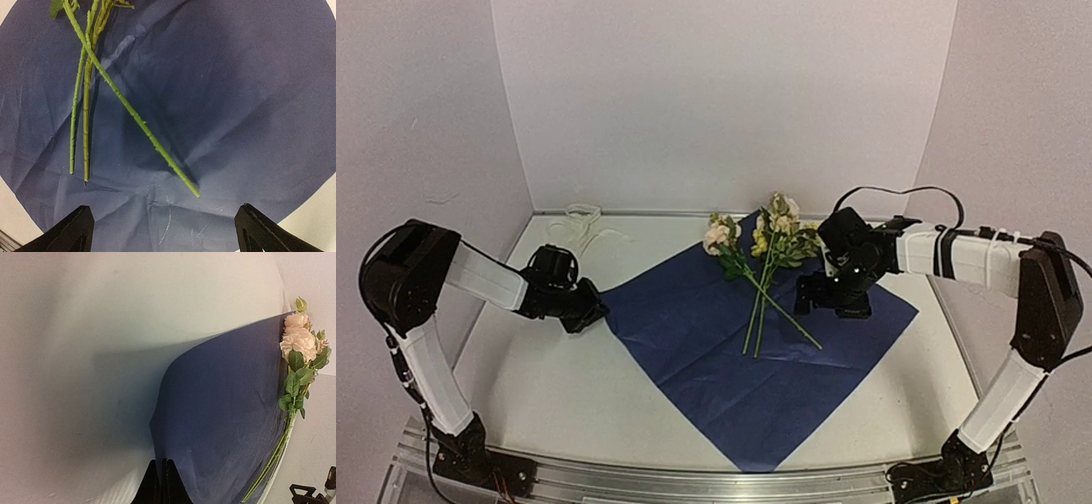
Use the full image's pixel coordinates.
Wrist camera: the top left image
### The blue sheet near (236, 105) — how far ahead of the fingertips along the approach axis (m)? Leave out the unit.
0.094

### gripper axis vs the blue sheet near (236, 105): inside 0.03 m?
No

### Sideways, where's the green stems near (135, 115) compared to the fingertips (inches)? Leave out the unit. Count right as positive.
-1.2

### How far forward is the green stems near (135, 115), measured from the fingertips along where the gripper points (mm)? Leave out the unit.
106

